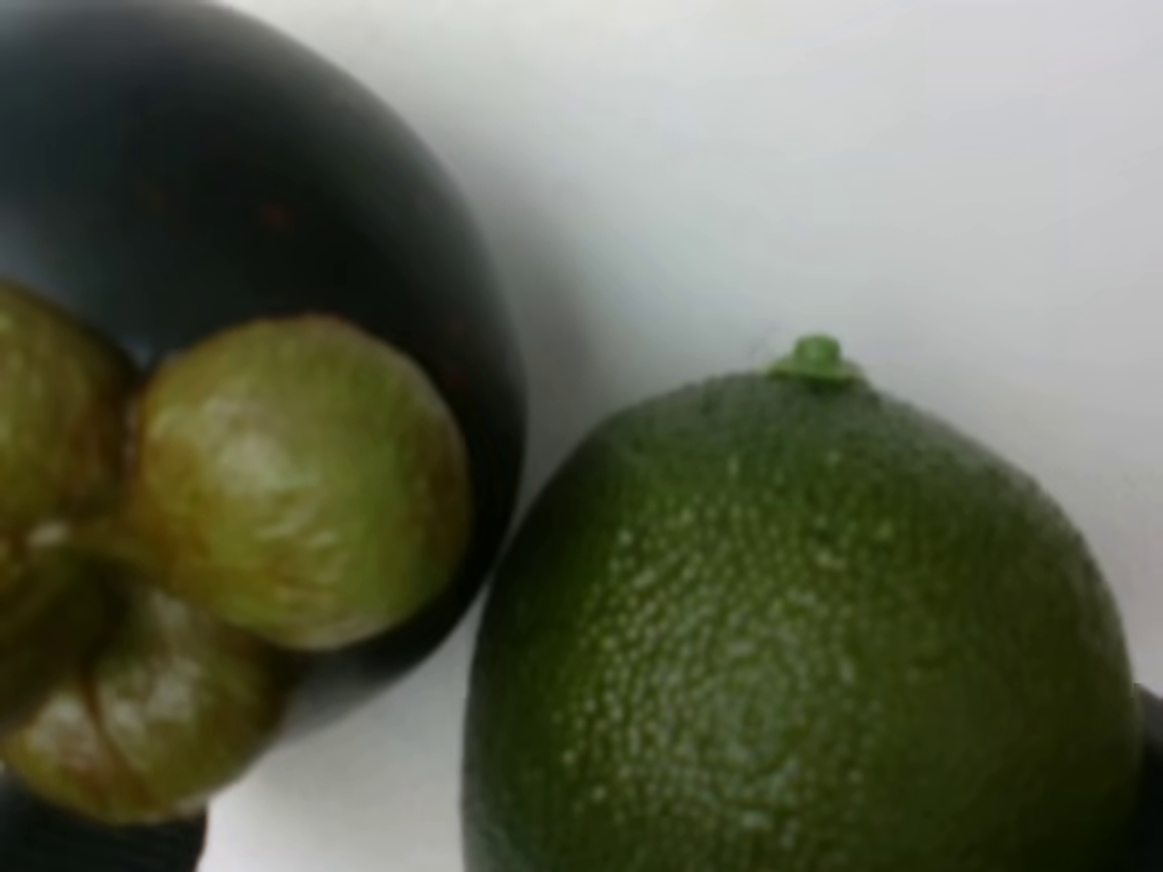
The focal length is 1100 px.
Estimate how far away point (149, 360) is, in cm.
7.5
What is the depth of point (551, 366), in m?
0.129
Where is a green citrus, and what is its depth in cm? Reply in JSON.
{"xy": [800, 620], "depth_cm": 7.7}
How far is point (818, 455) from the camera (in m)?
0.083
